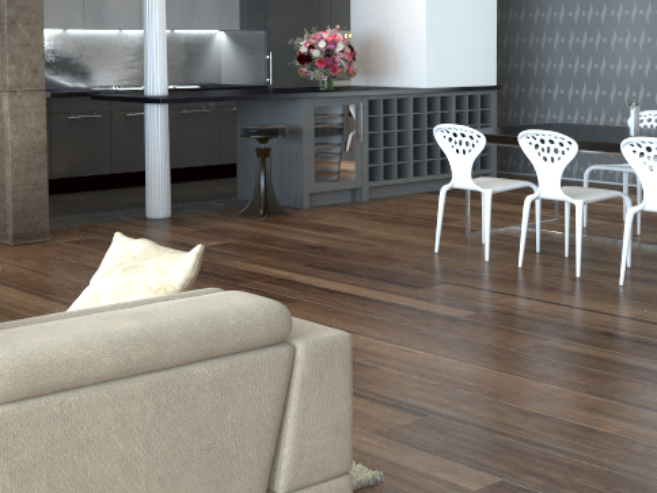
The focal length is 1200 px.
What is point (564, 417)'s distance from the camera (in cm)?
431

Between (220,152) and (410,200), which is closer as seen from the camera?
(410,200)

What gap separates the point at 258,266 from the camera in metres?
7.26

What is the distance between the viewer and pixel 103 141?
36.1 feet

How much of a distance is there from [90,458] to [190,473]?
0.90 feet

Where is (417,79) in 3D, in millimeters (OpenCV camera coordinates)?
(781, -1467, 10486)

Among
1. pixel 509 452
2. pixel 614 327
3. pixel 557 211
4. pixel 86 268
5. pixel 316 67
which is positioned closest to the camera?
pixel 509 452

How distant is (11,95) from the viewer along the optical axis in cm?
796

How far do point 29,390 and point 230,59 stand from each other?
33.6ft

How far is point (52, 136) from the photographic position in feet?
35.0

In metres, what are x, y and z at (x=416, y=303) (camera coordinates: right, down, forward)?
(0.45, 0.29, 6.20)

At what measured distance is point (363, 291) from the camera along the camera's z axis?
6516mm

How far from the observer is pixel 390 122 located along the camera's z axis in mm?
10369

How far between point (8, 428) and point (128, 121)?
8.82 m

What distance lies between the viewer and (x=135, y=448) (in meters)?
2.75

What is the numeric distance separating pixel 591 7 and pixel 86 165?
4.91 m

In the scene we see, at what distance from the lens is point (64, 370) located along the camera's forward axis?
2.61 m

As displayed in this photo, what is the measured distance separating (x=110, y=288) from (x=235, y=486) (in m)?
0.78

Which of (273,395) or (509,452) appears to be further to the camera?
(509,452)

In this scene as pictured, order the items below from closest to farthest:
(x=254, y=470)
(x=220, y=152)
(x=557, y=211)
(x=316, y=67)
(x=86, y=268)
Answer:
1. (x=254, y=470)
2. (x=86, y=268)
3. (x=557, y=211)
4. (x=316, y=67)
5. (x=220, y=152)

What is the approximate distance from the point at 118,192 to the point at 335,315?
5431 mm

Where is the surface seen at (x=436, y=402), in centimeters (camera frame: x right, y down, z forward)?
(40, 58, 451)
